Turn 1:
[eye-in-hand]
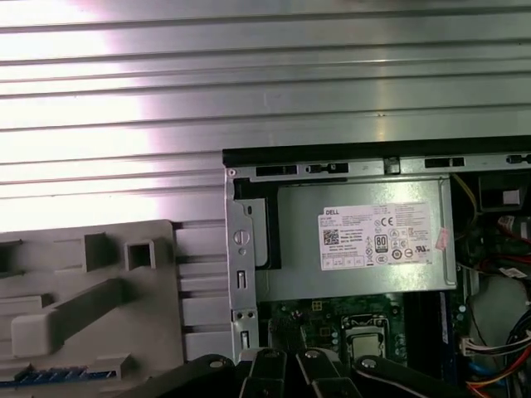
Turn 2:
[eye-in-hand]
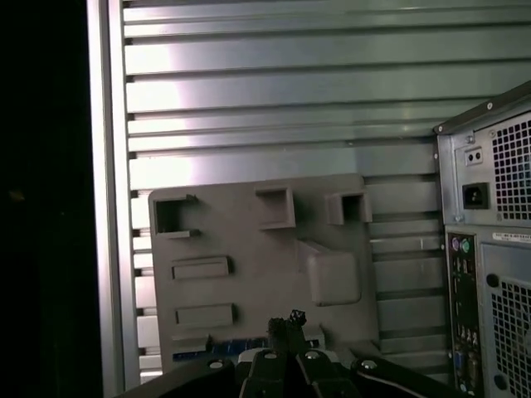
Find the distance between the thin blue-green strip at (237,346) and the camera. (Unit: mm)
About 313 mm.
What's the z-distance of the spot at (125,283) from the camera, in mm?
About 329 mm.
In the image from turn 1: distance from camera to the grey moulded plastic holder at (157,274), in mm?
About 368 mm.
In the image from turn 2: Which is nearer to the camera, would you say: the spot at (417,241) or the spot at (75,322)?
The spot at (417,241).
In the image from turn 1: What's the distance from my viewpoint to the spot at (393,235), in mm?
About 223 mm.
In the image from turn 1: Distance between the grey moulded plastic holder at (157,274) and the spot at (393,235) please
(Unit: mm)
About 259 mm.
